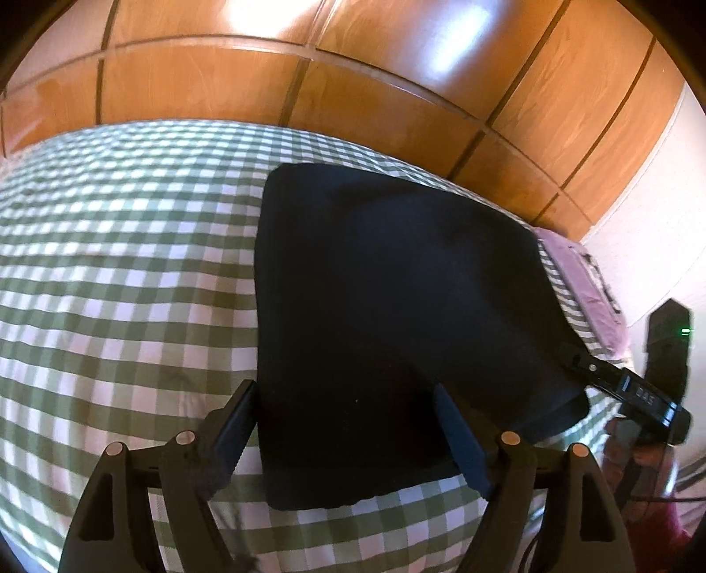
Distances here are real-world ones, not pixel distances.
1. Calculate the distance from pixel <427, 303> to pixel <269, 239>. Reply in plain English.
The vector from pixel <427, 303> to pixel <269, 239> has a length of 4.0 in.
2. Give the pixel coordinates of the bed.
<124, 265>
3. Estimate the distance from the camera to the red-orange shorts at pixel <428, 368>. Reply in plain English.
This photo doesn't show any red-orange shorts.
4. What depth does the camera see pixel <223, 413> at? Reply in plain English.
The image puts pixel <223, 413> at a depth of 3.2 in.
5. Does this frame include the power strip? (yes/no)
no
